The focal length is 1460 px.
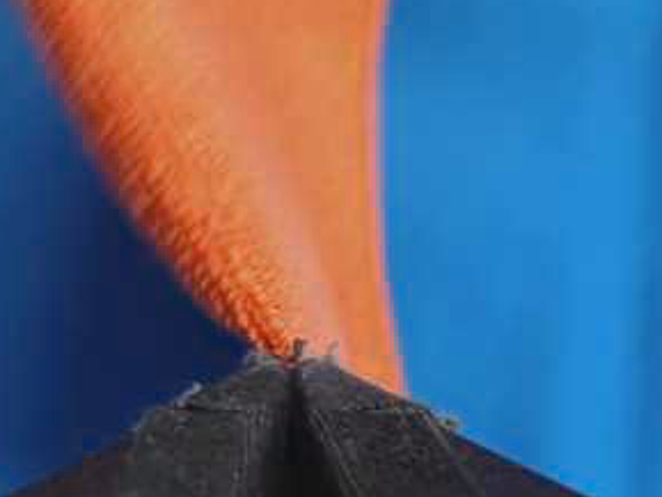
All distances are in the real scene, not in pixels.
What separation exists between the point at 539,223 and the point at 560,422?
0.05 metres

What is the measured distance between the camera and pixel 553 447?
325 mm

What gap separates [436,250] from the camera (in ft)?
1.08

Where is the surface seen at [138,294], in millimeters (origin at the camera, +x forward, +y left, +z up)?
(317, 42, -10)

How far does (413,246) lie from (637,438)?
66 millimetres

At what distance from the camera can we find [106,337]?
1.030 ft

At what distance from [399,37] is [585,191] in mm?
55

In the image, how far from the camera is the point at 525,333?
33.0cm

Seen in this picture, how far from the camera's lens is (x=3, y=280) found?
1.030ft

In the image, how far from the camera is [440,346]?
326 millimetres

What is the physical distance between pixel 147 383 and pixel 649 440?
11.3cm

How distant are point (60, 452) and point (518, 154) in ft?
0.41

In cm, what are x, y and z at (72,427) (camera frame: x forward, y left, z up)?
(30.9, 5.6, -3.8)

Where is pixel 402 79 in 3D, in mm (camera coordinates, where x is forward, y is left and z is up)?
(337, -16, 39)

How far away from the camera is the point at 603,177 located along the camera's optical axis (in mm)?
340

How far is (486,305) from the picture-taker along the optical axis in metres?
0.33

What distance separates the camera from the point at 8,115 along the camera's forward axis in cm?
32.1
